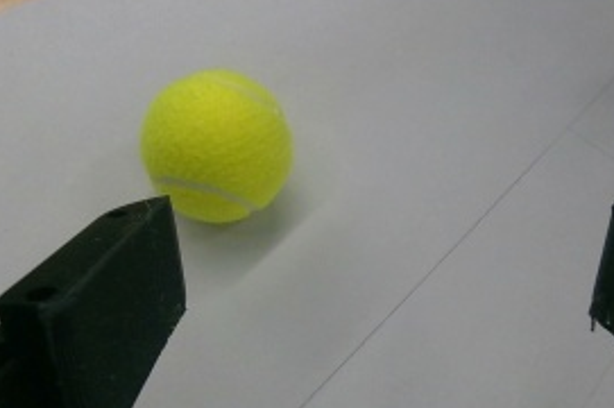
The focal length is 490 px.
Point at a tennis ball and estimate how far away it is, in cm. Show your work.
Position in the image: (216, 134)
Edges: (189, 78), (244, 217)
Apparent size = sqrt((244 - 189)^2 + (217 - 78)^2) = 149 px
Physical size ≈ 6.1 cm
Distance = focal length * physical size / apparent size = 490 * 6.1 / 149 = 20.1 cm
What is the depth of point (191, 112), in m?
0.193
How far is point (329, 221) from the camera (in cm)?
25.1
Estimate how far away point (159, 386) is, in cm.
19.9
